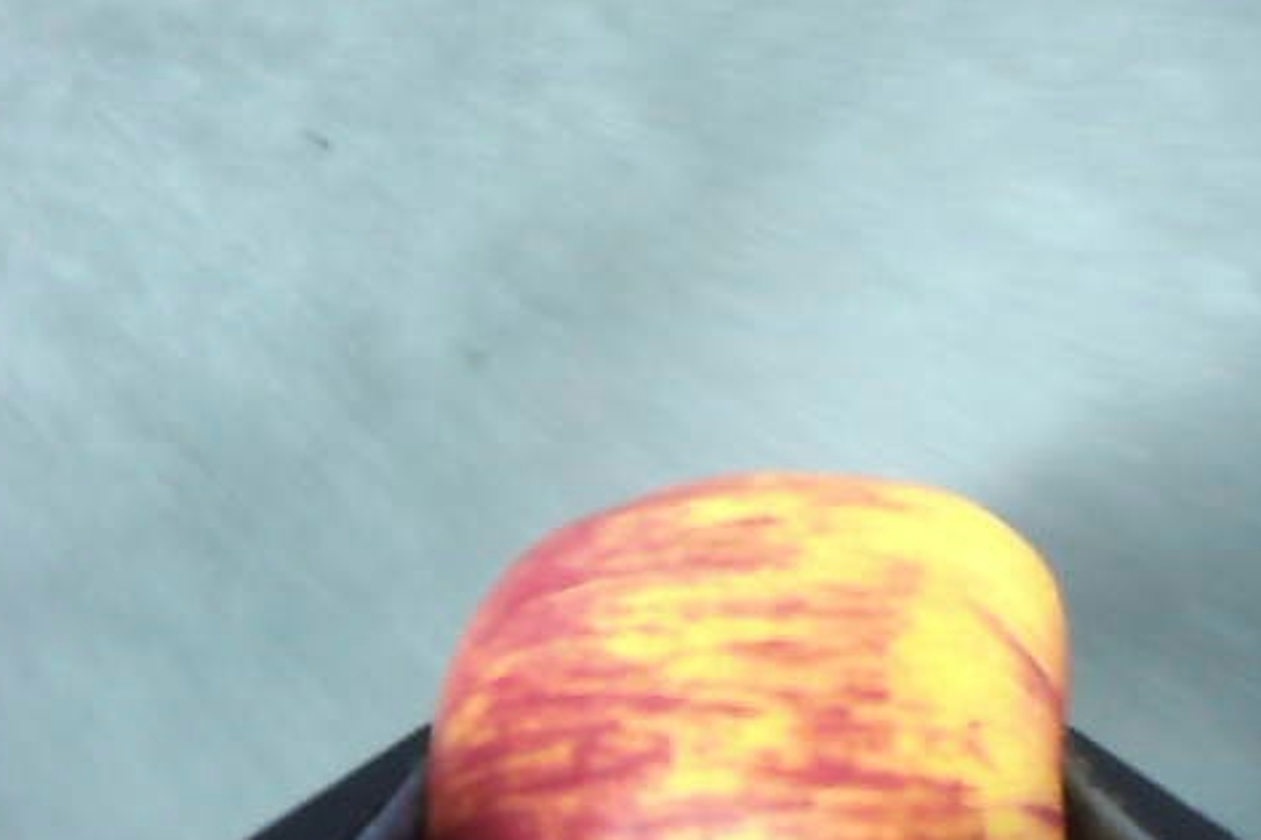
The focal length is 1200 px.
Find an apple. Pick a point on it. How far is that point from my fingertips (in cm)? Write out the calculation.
Where the fingertips would meet: at (753, 756), depth ≈ 13.4 cm
Apple: at (747, 774), depth ≈ 9.2 cm
Ahead = object depth - fingertip depth = 9.2 - 13.4 = -4.2 cm
Right of the fingertips ≈ 0.0 cm
Down from the fingertips ≈ -0.7 cm
Total distance = √(ahead² + right² + down²) = √((-4.2)² + 0.0² + (-0.7)²) = 4.3 cm
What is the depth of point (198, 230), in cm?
30.2
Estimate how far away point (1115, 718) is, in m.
0.298
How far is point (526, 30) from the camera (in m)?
0.318
